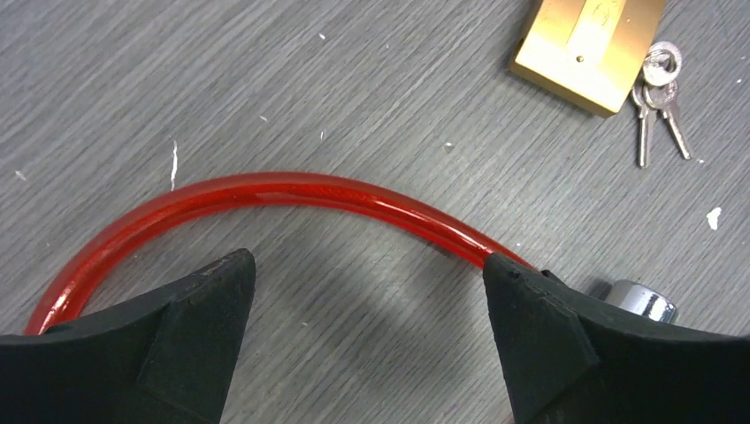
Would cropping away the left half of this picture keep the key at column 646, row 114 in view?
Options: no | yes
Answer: yes
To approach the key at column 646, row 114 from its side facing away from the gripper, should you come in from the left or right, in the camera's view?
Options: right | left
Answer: right
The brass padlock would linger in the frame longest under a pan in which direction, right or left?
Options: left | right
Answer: right
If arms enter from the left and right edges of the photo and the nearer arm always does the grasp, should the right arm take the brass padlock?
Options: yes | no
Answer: yes
